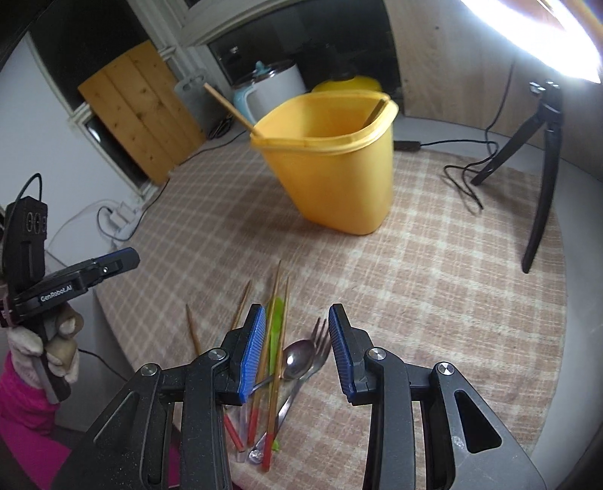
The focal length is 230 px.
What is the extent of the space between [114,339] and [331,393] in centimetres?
45.4

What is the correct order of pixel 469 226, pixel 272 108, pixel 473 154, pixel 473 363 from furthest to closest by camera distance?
pixel 272 108 > pixel 473 154 > pixel 469 226 > pixel 473 363

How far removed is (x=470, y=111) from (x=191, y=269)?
1.948 ft

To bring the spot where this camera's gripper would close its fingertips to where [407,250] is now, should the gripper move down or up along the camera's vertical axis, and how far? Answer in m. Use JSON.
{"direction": "up", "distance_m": 0.036}

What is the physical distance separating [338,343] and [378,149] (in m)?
0.163

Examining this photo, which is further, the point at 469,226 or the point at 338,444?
the point at 469,226

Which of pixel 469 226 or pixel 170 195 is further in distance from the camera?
pixel 170 195

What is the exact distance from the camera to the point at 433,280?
21.3cm

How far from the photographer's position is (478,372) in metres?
0.144

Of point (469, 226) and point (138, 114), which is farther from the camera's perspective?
point (138, 114)

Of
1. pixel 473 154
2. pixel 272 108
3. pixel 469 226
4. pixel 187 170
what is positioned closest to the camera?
pixel 469 226

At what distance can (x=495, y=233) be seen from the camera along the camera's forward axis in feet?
0.674

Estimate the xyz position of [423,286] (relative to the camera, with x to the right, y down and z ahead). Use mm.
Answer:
(132, 37, 214)

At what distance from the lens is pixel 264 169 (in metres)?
0.429

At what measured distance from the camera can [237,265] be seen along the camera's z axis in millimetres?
318

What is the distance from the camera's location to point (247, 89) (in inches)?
15.88

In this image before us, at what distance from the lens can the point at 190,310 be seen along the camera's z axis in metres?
0.303

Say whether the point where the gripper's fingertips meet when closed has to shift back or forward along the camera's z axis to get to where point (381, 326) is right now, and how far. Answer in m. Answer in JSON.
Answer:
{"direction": "forward", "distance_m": 0.081}

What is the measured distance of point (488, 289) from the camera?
18.1 centimetres

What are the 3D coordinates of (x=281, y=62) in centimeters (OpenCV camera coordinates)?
(-3.9, -47.3, 43.9)

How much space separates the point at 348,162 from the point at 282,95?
38.5 cm

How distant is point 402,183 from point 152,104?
696 mm

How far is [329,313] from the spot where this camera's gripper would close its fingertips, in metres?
0.022

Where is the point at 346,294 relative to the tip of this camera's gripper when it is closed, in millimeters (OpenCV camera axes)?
(52, 10, 112)

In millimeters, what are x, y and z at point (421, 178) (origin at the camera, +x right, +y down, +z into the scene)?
(179, -104, 290)

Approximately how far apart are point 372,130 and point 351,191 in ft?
0.211

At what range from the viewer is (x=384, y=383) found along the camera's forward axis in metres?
0.061
